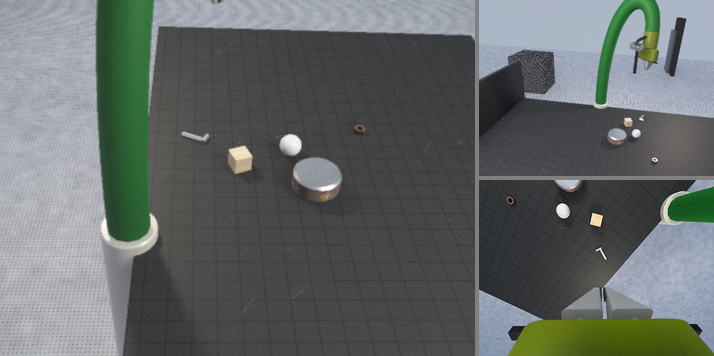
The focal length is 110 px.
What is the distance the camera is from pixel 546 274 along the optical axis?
44.2 centimetres

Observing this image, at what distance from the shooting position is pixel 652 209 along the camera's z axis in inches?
13.84

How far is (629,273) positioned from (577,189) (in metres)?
0.99

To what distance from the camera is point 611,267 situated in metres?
0.43

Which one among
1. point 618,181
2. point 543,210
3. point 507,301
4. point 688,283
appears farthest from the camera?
point 688,283

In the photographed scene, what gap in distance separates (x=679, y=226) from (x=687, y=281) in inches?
24.54

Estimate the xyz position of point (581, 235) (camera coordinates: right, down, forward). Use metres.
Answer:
(-0.051, -0.113, 0.383)

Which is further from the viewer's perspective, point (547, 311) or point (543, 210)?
point (547, 311)

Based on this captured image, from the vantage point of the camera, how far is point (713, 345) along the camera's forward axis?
1.64m

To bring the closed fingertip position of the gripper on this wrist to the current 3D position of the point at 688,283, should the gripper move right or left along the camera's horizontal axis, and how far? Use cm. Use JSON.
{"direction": "right", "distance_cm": 101.0}

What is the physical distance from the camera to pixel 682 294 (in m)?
1.29

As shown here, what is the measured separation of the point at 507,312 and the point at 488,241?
55.91 inches

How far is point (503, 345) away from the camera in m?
1.66

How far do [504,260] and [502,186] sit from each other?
24.3 cm

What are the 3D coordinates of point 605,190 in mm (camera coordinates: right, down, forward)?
(28, -232, 332)

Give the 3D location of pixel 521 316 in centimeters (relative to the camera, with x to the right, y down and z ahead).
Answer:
(-96.7, 61.9, 142.9)

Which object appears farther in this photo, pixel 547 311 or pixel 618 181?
pixel 547 311

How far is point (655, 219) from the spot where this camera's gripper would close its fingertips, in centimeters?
35.3

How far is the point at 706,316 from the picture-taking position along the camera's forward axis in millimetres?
1421

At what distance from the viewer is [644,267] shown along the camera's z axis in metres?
1.16

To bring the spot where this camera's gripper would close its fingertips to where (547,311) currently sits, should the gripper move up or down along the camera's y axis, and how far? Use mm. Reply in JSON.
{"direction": "down", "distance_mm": 180}

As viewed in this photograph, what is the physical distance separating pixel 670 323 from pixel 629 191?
378mm

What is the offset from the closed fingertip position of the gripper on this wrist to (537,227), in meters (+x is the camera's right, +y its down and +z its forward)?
(-0.204, -0.159, 0.249)

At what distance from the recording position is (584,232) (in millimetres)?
379

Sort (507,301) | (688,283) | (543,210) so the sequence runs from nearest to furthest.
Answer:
(543,210) < (507,301) < (688,283)

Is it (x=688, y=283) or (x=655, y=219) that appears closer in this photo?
(x=655, y=219)

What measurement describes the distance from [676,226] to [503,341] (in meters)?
2.60
